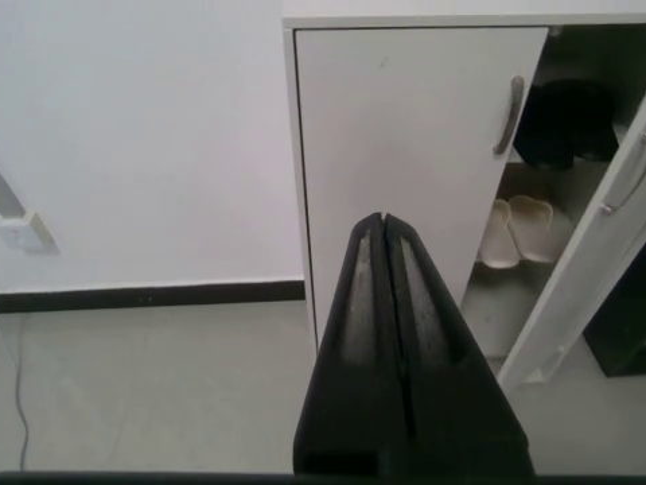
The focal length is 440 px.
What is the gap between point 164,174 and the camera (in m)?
0.792

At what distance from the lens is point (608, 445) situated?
0.828 metres

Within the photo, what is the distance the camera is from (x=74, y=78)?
668mm

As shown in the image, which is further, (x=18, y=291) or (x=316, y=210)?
(x=18, y=291)

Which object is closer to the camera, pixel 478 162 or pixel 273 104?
pixel 478 162

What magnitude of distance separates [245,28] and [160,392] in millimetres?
707

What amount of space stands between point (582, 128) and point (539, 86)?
0.106 m

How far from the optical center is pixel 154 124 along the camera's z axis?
0.724 m

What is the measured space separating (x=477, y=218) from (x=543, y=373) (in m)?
0.520

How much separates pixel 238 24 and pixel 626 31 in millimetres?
548

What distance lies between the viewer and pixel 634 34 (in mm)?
593

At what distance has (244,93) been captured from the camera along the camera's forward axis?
0.690 metres

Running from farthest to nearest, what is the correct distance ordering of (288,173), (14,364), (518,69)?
1. (14,364)
2. (288,173)
3. (518,69)

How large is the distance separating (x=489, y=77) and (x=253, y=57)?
1.209 feet

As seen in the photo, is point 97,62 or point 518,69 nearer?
point 518,69

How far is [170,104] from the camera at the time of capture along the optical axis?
70.0 cm

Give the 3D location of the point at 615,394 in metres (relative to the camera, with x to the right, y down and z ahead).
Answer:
(0.623, 0.323, 0.895)

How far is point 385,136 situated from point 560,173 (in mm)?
493

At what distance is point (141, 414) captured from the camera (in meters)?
0.885

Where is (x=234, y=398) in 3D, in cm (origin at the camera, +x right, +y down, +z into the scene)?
(-17.9, 31.7, 90.1)

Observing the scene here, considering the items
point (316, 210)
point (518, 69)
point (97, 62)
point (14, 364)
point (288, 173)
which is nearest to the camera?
point (518, 69)

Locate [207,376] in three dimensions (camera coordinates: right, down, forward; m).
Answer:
(-0.241, 0.282, 0.932)

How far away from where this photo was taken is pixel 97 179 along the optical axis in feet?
2.605
